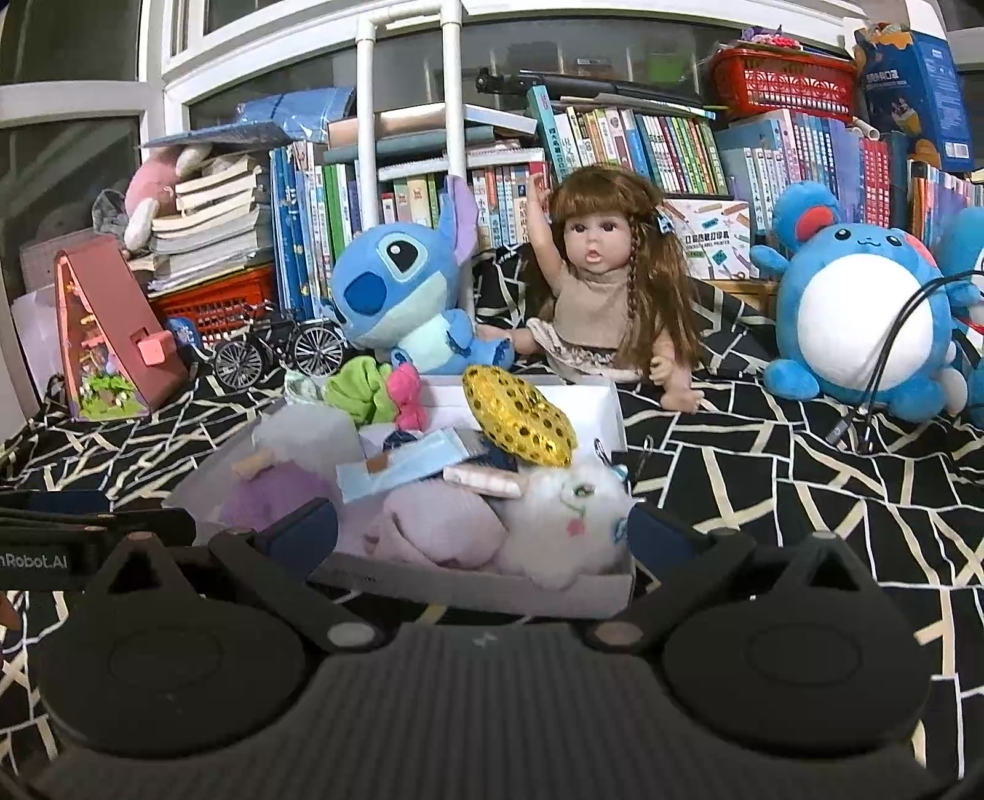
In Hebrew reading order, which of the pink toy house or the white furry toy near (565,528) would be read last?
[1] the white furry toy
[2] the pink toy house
2
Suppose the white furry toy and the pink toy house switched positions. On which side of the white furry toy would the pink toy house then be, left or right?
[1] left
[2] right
2
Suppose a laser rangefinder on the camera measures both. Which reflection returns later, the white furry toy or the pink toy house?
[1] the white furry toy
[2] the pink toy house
2
